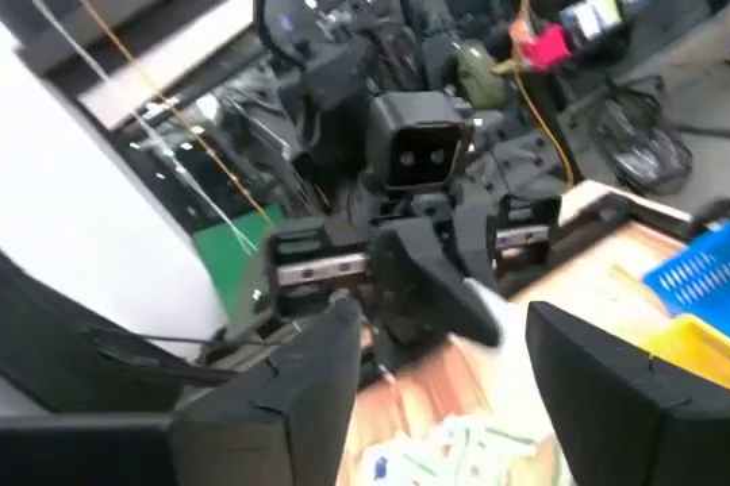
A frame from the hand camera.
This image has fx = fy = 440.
In the photo, the yellow bin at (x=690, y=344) is found to the right of the gripper.
The gripper's remaining advance to be level with the yellow bin is 0.23 m.
To point straight at the yellow bin, the robot's hand shifts in its camera picture down.
